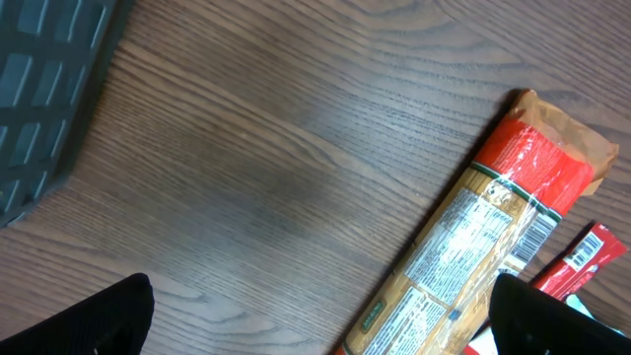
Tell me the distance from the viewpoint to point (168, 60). 0.234 metres
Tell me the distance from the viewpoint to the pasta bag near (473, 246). 0.234 metres
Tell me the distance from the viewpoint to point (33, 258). 0.261 metres
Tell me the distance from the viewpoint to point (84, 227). 0.257 metres
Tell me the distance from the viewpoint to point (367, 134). 0.248 metres
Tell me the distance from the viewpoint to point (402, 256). 0.262 metres
